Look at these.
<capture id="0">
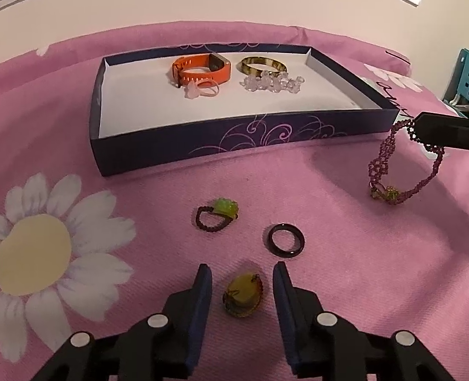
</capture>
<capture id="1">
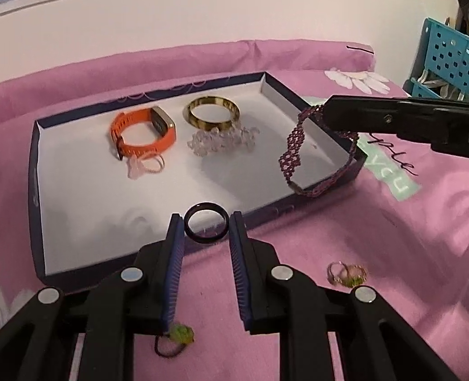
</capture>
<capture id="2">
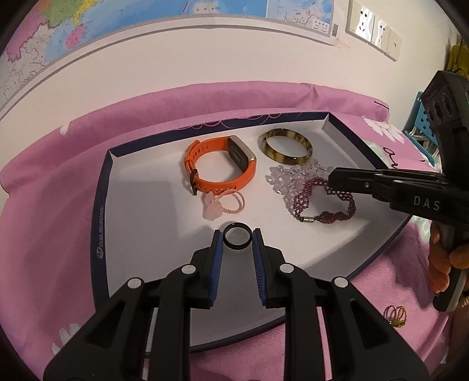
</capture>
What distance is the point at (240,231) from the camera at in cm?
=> 13.8 cm
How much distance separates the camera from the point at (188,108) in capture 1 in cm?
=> 30.2 cm
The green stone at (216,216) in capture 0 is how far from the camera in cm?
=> 15.7 cm
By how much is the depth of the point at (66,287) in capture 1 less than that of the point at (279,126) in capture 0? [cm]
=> 4.6 cm
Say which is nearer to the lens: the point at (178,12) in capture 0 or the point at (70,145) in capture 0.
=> the point at (70,145) in capture 0
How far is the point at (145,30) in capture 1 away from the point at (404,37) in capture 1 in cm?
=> 70.6 cm
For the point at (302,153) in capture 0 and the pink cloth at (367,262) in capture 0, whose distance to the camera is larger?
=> the point at (302,153) in capture 0
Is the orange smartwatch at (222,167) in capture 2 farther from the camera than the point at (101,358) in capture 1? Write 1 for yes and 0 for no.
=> 1
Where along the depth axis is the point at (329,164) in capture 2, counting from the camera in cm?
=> 19.3 cm
